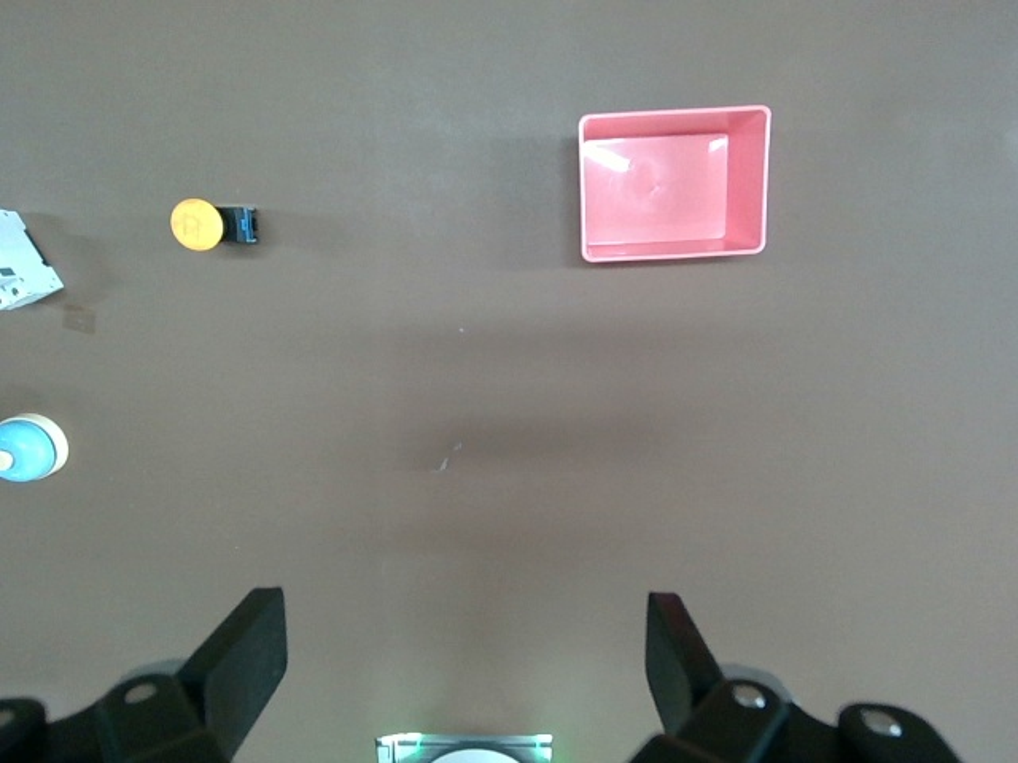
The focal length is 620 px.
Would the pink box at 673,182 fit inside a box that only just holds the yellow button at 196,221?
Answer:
no
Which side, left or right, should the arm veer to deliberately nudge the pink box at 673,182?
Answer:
right
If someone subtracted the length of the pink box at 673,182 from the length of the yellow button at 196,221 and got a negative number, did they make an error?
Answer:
no
